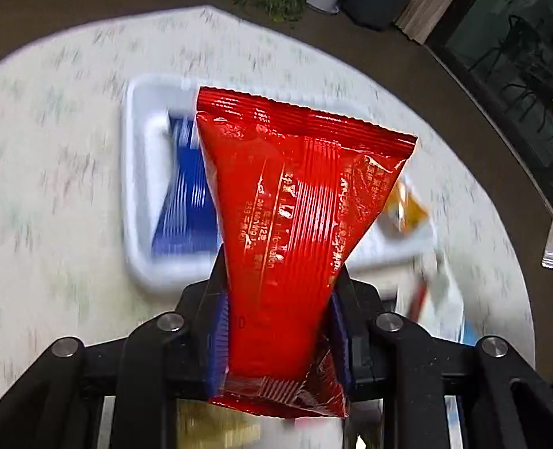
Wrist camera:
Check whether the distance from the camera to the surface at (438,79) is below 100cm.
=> no
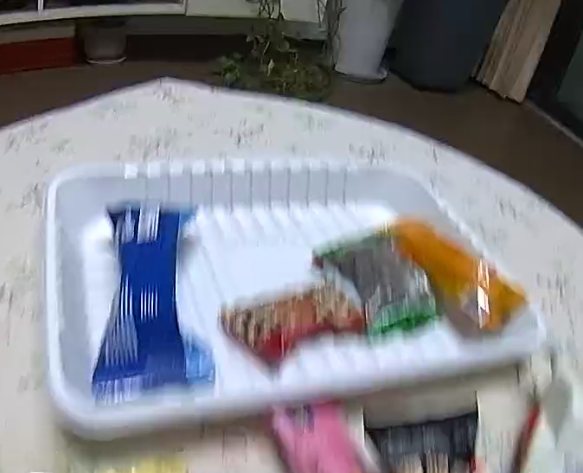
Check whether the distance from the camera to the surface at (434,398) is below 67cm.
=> yes
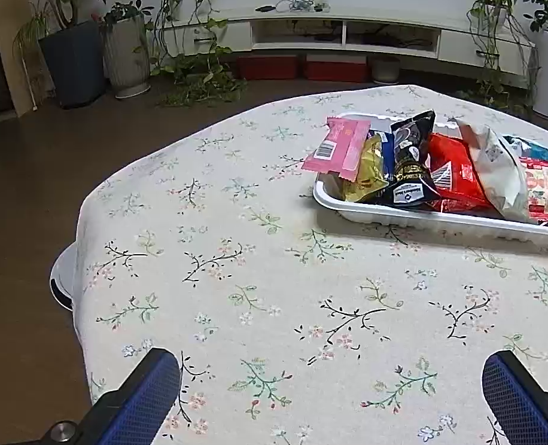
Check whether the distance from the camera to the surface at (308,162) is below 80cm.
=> yes
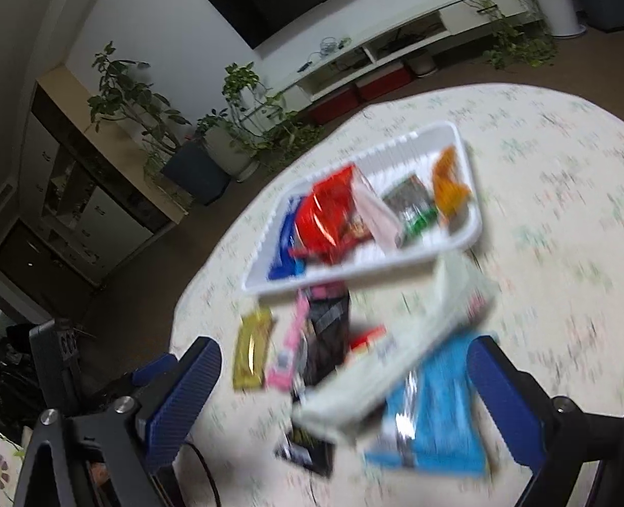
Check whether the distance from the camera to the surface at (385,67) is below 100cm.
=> no
